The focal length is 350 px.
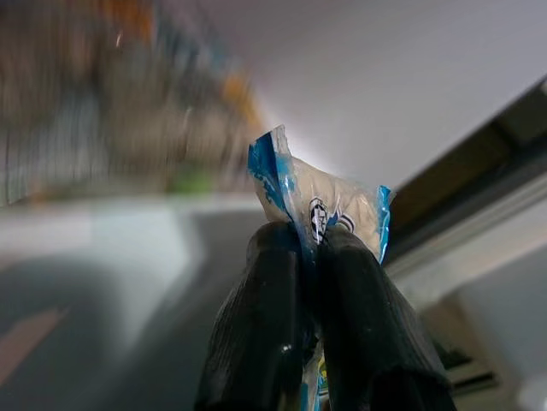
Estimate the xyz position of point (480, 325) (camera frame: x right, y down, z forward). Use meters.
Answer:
(0.125, 0.075, 0.213)

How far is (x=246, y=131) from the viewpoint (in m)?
0.165

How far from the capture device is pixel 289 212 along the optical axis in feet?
0.301

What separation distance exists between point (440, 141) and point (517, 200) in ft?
0.177

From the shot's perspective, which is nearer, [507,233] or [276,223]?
[276,223]

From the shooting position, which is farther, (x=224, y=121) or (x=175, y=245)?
(x=224, y=121)

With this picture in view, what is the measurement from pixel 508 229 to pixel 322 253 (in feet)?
0.556

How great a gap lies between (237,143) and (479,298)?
17.7 cm

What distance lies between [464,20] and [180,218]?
166mm

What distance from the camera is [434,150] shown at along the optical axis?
200 mm

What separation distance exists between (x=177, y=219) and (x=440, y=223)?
17.4 centimetres

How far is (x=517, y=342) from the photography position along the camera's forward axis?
190 millimetres

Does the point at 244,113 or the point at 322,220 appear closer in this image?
the point at 322,220

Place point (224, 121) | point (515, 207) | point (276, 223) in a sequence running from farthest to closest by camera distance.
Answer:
1. point (515, 207)
2. point (224, 121)
3. point (276, 223)

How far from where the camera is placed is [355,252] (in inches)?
2.91

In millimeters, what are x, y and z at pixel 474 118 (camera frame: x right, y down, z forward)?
(105, -46, 186)

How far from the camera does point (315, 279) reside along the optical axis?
0.081 metres

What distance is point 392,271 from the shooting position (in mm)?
246

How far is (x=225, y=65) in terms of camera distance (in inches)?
7.12

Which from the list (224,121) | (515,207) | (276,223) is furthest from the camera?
(515,207)

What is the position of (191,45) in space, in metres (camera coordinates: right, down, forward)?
(-0.043, -0.077, 0.166)

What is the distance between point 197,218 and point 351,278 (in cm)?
7.1

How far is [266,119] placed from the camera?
22.7 centimetres
